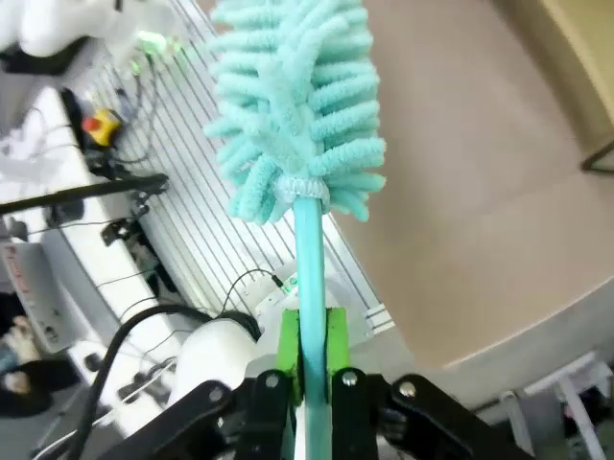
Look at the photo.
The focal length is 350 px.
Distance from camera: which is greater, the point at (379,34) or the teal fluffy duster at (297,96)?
point at (379,34)
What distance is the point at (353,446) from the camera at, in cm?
7
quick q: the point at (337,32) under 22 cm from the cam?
yes
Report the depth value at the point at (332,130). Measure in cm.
11
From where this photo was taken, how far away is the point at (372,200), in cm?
54
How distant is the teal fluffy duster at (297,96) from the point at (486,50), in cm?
49
